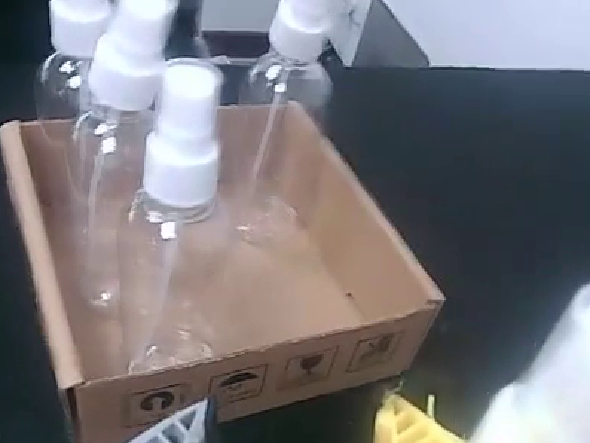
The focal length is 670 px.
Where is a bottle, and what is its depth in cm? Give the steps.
Location: (177, 231)
Opposite edges: (126, 216), (227, 214)
Apparent size = sqrt((227 - 126)^2 + (216 - 214)^2) = 101 px
True size ≈ 3.6 cm
Depth = focal length * true size / apparent size = 670 * 3.6 / 101 = 23.9 cm
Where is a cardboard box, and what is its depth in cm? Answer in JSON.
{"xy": [336, 309], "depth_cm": 34.3}
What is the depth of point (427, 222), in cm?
40.4
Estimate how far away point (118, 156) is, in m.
0.27
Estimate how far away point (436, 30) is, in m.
1.28
